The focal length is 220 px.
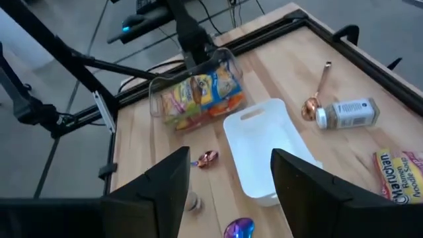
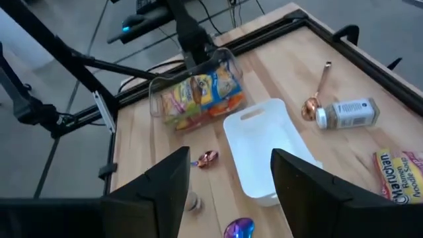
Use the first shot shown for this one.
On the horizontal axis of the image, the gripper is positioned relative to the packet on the left.
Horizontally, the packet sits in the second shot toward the right.
